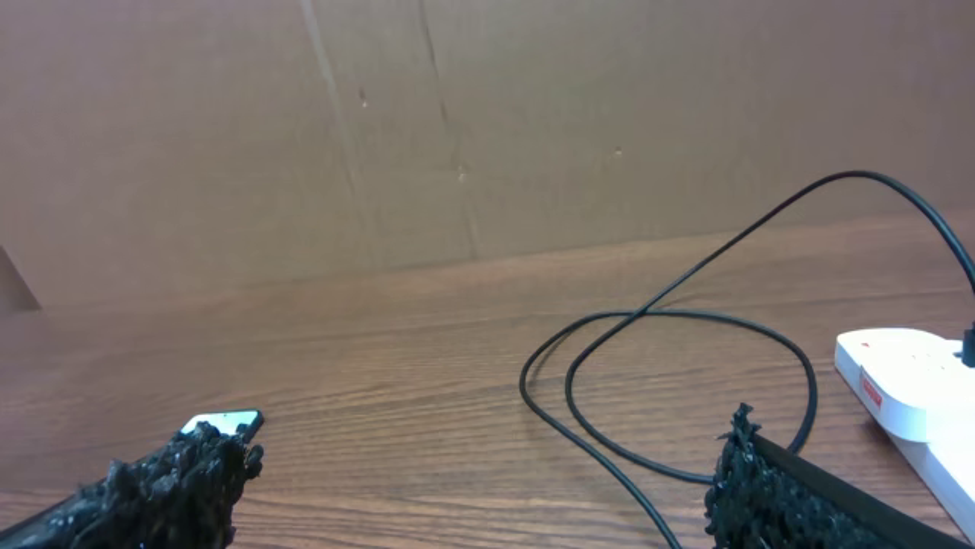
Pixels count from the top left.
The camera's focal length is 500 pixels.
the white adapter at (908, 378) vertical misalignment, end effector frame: 8.8 cm down
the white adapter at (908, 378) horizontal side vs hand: Right
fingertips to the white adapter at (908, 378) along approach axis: 14.2 cm
